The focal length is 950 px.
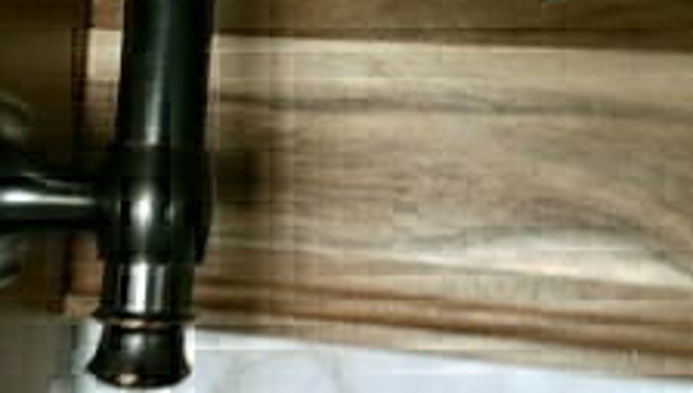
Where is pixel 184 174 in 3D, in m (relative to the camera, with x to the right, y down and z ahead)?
(-0.038, -0.005, 0.225)

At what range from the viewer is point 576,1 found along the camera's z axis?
10.77 inches

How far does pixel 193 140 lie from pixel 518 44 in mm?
104

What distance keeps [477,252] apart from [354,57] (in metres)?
0.069

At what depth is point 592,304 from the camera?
27.4 centimetres

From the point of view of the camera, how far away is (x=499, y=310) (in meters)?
0.280

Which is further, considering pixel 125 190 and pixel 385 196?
pixel 385 196

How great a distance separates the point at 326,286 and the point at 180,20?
10.0cm

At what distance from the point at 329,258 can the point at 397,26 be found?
0.073 m

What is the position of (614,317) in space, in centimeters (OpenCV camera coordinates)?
(7.6, 3.4, 27.3)

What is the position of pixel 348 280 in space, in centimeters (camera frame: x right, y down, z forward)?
(0.0, 2.5, 28.9)

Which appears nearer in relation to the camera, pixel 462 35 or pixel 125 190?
pixel 125 190

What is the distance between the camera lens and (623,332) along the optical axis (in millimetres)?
272

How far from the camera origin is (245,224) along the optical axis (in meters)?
0.294

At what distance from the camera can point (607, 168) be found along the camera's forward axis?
10.71 inches

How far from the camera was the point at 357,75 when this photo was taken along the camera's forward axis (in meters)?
0.286

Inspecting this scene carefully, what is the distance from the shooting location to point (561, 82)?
10.79 inches

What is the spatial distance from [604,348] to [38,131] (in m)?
0.173

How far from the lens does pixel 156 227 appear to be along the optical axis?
223 mm

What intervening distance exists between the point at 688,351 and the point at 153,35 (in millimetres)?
168
